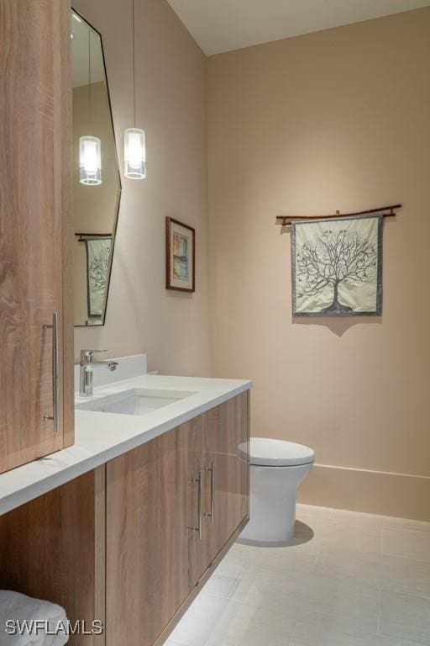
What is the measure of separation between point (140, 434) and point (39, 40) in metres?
0.81

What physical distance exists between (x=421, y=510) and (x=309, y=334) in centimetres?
116

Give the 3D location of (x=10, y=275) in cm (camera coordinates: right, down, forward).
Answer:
(-36, -8, 83)

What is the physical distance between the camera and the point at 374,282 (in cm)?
271

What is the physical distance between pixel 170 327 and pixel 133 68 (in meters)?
1.25

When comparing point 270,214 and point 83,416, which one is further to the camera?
point 270,214

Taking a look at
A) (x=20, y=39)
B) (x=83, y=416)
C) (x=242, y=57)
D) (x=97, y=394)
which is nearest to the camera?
(x=20, y=39)

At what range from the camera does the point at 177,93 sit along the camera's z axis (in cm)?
265

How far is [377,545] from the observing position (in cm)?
237

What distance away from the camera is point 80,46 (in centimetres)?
177

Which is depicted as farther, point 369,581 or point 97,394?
point 369,581

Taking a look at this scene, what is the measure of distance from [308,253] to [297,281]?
0.18 meters

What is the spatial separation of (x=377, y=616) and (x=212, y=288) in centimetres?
197

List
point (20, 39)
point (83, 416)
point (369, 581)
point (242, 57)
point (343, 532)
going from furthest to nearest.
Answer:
point (242, 57)
point (343, 532)
point (369, 581)
point (83, 416)
point (20, 39)

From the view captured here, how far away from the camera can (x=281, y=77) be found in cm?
292

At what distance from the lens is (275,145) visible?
2.93 m

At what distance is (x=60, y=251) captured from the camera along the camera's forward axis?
944mm

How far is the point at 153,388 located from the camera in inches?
69.8

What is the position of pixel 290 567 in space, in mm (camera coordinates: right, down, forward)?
(342, 1111, 2158)

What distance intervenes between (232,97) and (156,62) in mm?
767

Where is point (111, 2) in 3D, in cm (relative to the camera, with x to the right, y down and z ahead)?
(-44, -134, 199)

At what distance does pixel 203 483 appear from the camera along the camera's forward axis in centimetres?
144

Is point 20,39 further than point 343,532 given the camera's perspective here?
No
